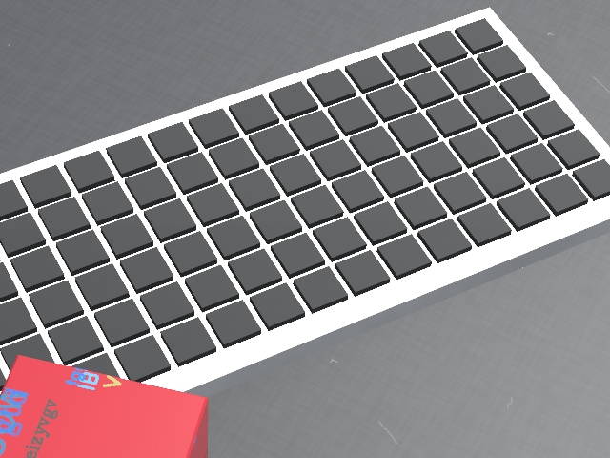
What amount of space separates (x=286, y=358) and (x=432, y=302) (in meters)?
0.066

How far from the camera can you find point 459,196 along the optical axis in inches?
25.60

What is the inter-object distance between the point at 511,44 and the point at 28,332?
0.855 ft

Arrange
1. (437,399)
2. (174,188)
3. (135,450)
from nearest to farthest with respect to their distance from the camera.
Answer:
(135,450) < (437,399) < (174,188)

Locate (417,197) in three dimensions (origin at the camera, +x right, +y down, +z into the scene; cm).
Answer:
(4.6, -1.3, 64.8)

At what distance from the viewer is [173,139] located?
2.170ft

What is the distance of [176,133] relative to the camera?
664 millimetres

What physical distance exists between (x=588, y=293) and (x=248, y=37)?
0.200 meters

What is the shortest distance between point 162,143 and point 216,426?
0.131 meters

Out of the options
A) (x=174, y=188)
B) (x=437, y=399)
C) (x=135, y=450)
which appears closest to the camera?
(x=135, y=450)

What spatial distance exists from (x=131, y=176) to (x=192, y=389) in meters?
0.107

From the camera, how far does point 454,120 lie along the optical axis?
67.7 centimetres

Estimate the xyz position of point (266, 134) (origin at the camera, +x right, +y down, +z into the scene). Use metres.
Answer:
(-0.016, -0.040, 0.666)

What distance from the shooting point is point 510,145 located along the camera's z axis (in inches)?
26.38

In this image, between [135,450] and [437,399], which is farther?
[437,399]

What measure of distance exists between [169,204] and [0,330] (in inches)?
3.48

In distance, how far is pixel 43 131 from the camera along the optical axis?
684mm

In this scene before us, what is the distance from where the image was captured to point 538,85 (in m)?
0.694

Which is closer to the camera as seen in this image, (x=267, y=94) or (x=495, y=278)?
(x=495, y=278)

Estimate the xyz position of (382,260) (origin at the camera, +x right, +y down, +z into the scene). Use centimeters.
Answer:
(3.1, 1.3, 63.0)

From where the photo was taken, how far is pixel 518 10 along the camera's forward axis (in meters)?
0.749

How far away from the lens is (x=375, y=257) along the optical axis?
0.627 m

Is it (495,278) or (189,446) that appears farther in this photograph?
(495,278)
